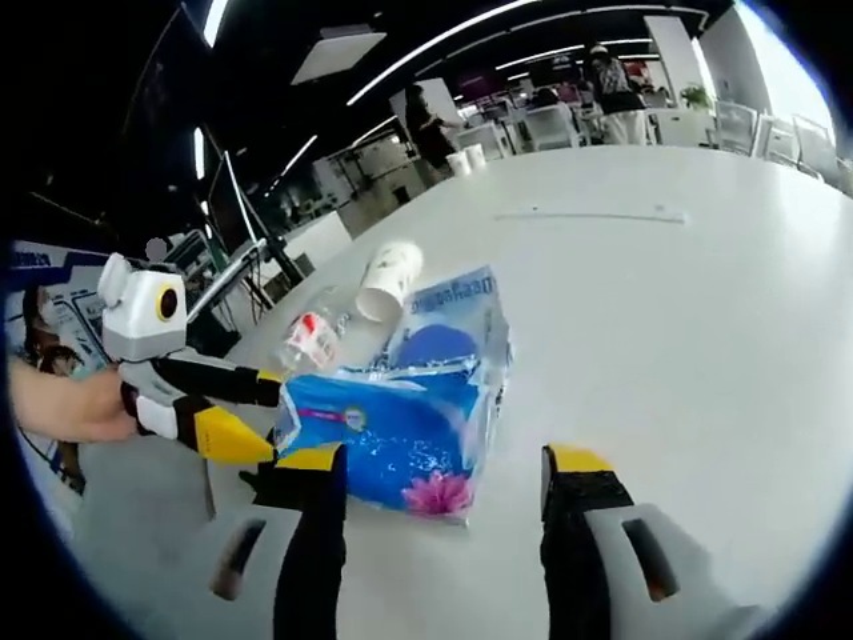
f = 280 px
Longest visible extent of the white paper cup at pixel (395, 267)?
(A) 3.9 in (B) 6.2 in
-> A
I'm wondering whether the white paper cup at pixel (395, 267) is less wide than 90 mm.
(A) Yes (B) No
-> A
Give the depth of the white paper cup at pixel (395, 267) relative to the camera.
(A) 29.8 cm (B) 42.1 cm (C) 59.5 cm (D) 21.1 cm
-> A
